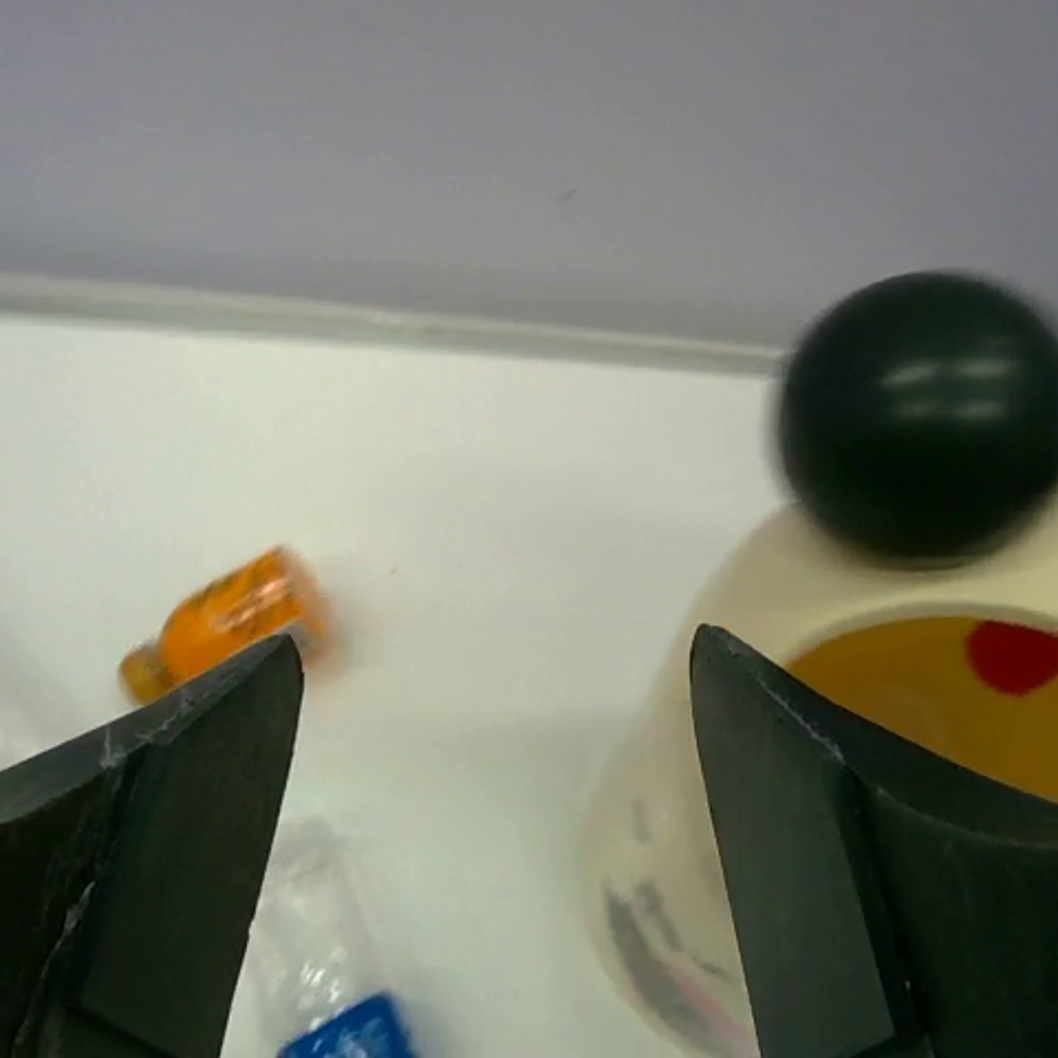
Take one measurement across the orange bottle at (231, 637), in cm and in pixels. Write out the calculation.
Physical size ≈ 12.6 cm
Edge pixels: (129, 693), (316, 591)
Size in the image = √((316 - 129)² + (693 - 591)²) = 213 px
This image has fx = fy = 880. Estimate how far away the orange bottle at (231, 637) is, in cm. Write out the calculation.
Depth = focal length × physical size / size in the image = 880 × 12.6 / 213 = 52.1 cm
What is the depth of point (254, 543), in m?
0.578
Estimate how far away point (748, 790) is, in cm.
11.3
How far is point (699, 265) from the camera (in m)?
0.612
